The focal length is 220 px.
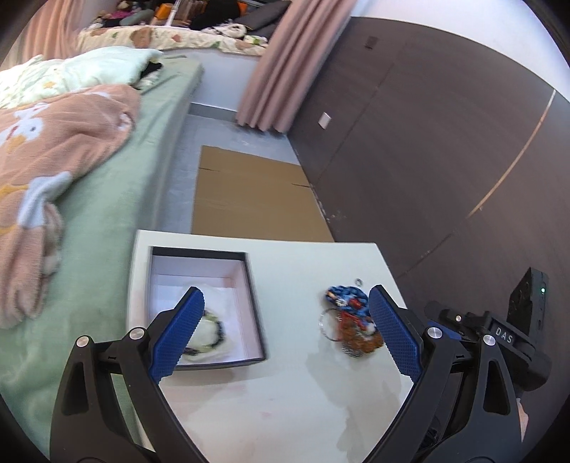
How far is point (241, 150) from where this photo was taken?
134.8 centimetres

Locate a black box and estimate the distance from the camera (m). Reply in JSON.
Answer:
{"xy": [250, 296], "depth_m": 0.212}

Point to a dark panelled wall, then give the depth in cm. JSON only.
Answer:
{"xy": [428, 142], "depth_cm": 66.2}

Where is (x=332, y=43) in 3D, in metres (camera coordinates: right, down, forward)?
(0.340, -1.332, 1.128)

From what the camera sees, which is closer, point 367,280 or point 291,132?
point 367,280

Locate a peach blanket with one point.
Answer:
[53, 150]

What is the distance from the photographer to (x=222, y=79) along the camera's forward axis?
1283 mm

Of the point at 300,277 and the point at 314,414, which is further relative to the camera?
the point at 300,277

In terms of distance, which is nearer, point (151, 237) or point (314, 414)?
point (314, 414)

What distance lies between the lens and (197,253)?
8.51 inches

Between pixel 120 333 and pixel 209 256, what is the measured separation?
144 mm

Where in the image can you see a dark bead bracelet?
(219, 325)

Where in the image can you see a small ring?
(359, 282)

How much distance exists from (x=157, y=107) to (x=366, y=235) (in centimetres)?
93.5

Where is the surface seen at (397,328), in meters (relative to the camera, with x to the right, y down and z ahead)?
(0.048, 0.043, 0.077)

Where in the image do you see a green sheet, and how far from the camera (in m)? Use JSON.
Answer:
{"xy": [107, 214], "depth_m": 0.243}

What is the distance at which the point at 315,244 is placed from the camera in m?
0.380

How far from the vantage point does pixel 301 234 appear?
1066mm

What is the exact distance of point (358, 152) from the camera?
100.8 centimetres

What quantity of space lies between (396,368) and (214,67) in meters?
1.782

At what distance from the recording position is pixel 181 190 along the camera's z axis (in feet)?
3.037

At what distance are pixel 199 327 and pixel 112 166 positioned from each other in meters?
0.327

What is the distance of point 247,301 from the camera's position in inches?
8.62
